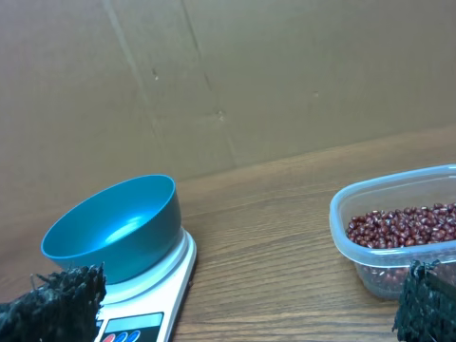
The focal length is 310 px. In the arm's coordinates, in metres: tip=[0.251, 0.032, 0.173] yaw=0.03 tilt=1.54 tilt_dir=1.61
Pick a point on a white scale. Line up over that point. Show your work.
White scale: pixel (142, 302)
Going straight down, the gripper lands: below the image
Gap right in the image ≈ -0.177 m
Gap up in the image ≈ 0.167 m
Image right, in the arm's axes = (cos(yaw), sin(yaw)) = (cos(0.03), sin(0.03)) = (1.000, 0.030)
Image up, in the arm's axes = (-sin(yaw), cos(yaw)) = (-0.030, 1.000)
Move = gap right × image right + gap up × image up = -0.177 × (1.000, 0.030) + 0.167 × (-0.030, 1.000) = (-0.182, 0.162) m
New position = tip + move = (0.251, 0.032) + (-0.182, 0.162) = (0.069, 0.194) m
Distance to move = √((-0.182)² + 0.162²) = 0.244 m
Lined up to begin with (within 0.02 m)? 0.244 ≥ 0.02, so no
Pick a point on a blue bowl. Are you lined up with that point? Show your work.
Blue bowl: pixel (83, 237)
Going straight down, the gripper lands: below the image
Gap right in the image ≈ -0.278 m
Gap up in the image ≈ 0.260 m
Image right, in the arm's axes = (cos(yaw), sin(yaw)) = (cos(0.03), sin(0.03)) = (1.000, 0.030)
Image up, in the arm's axes = (-sin(yaw), cos(yaw)) = (-0.030, 1.000)
Move = gap right × image right + gap up × image up = -0.278 × (1.000, 0.030) + 0.260 × (-0.030, 1.000) = (-0.286, 0.252) m
New position = tip + move = (0.251, 0.032) + (-0.286, 0.252) = (-0.035, 0.284) m
Distance to move = √((-0.286)² + 0.252²) = 0.381 m
Lined up (within 0.02 m)? 0.381 ≥ 0.02, so no
